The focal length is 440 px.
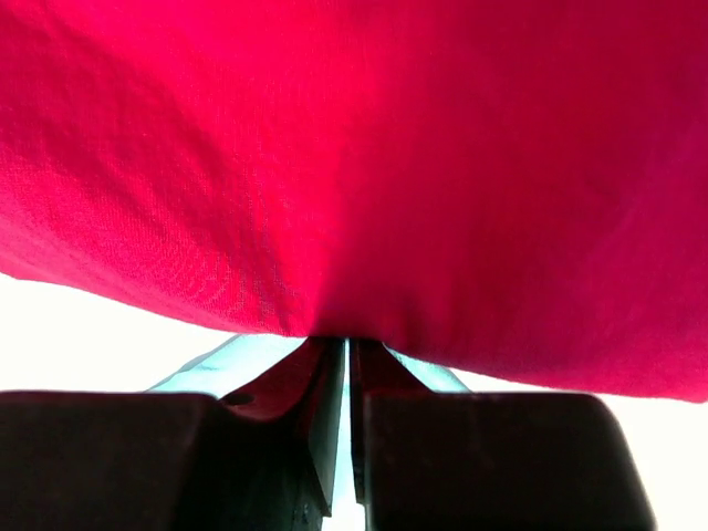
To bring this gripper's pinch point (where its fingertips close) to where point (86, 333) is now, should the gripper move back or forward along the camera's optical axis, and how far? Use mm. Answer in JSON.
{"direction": "forward", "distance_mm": 48}

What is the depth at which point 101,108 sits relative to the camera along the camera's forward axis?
90 millimetres

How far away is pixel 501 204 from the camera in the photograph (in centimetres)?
8.8

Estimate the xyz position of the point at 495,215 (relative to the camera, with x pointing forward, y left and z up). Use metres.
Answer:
(0.090, -0.027, 0.010)

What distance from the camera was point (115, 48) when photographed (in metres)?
0.085

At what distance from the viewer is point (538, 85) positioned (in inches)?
2.92

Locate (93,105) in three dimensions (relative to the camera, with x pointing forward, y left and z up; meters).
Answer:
(0.090, 0.056, 0.033)

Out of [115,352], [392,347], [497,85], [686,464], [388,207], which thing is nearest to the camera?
[497,85]

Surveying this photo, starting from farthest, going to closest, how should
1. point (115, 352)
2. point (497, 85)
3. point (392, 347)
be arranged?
point (115, 352), point (392, 347), point (497, 85)

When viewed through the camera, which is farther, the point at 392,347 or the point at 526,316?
the point at 392,347

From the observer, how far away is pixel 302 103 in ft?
0.282

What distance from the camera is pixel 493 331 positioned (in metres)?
0.104

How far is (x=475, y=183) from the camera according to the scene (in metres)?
0.087

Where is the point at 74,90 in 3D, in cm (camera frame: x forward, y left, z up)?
(8.8, 5.9, 3.6)

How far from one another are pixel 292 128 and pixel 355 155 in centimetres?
1.4

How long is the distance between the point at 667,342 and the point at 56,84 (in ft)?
0.457

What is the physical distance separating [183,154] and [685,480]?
8.61 inches

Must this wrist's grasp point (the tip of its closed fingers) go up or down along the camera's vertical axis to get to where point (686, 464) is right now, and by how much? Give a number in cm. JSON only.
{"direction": "down", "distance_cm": 5.9}

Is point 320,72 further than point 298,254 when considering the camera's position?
No

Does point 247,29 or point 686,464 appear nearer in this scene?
point 247,29

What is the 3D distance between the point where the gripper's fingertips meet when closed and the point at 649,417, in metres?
0.113

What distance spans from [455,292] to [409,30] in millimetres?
57

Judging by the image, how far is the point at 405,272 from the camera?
4.13 inches

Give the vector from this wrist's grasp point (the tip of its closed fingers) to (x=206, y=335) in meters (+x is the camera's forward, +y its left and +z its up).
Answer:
(0.027, 0.058, -0.011)

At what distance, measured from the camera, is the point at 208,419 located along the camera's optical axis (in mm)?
33

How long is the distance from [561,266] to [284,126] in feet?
0.211

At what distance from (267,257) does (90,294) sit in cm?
10.9
